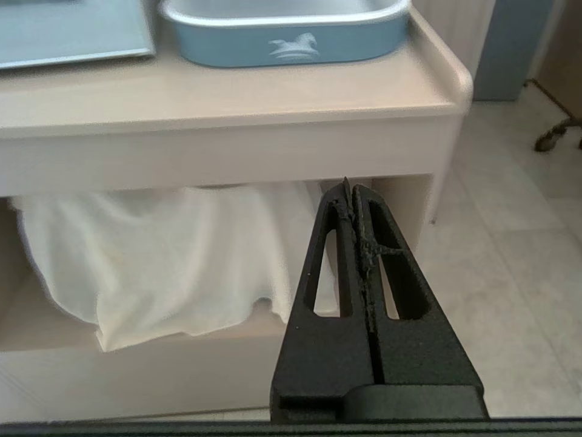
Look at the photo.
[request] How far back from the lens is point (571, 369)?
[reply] 108.0 cm
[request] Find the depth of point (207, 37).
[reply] 50.8 cm
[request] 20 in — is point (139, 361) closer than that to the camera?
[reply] no
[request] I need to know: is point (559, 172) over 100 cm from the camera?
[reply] yes
